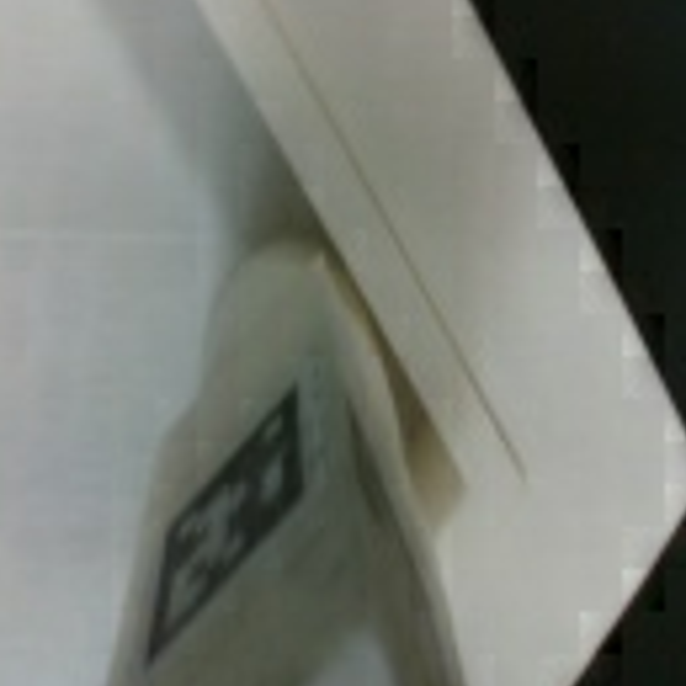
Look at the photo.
Is point (587, 93) nearer the camera than point (284, 635) is?
A: Yes
B: No
B
At what distance from the camera does point (61, 385) appear?
A: 4 cm
B: 27 cm
C: 15 cm
D: 8 cm
C
Which has the larger depth value, point (130, 374) or point (608, 428)?
A: point (608, 428)
B: point (130, 374)
B
Using depth, how far is point (284, 635) from point (608, 428)?
A: 7 cm
B: 13 cm
C: 2 cm
D: 4 cm
A
Please tell me the depth of point (231, 162) as seen from the camera.
A: 14 cm
B: 9 cm
C: 5 cm
A
Compute the depth of point (624, 2) in camera coordinates.
A: 10 cm
B: 15 cm
C: 7 cm
B
How distant is point (231, 162) from point (61, 385)?
A: 4 cm
B: 2 cm
A
